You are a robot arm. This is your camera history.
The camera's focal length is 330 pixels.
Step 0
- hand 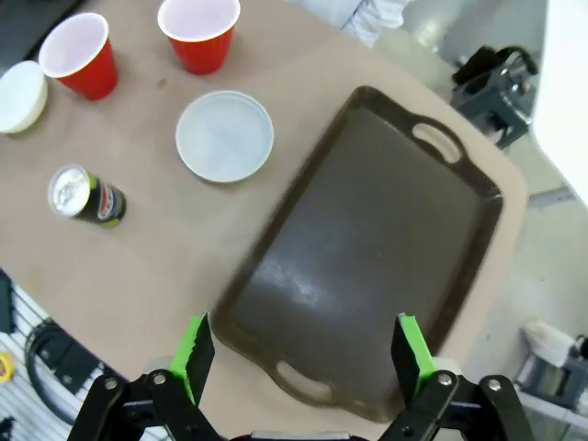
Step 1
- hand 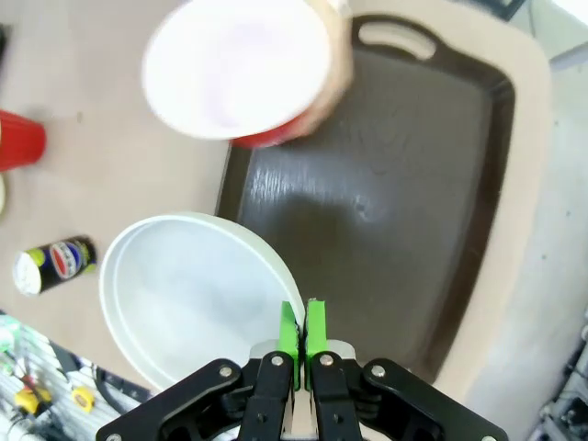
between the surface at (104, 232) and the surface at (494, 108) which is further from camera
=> surface at (104, 232)
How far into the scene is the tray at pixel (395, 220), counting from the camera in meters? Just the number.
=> 0.344
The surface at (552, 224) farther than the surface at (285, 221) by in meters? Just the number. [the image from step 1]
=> 0.863
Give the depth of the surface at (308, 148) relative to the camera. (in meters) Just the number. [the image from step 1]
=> 0.340
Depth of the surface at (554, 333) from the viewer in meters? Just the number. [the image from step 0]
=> 1.350
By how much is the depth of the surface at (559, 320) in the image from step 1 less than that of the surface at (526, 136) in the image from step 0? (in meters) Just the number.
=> 0.353
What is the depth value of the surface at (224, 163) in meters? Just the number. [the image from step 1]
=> 0.325
